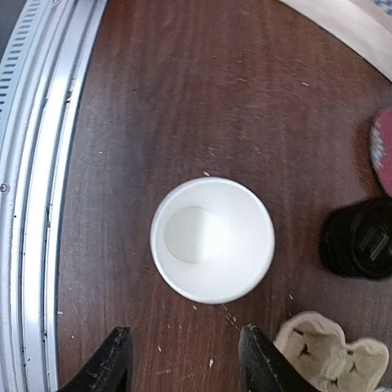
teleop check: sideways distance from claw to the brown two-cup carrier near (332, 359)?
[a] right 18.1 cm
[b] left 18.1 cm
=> a
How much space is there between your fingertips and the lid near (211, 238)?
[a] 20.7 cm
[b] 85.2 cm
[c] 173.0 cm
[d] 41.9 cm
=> a
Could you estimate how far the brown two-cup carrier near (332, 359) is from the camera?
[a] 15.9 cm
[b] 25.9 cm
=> b
